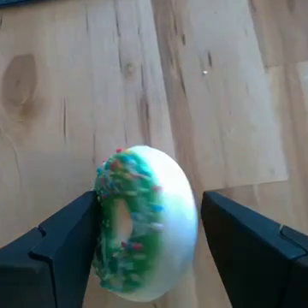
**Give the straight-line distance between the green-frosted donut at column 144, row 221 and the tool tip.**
2.1cm, roughly.

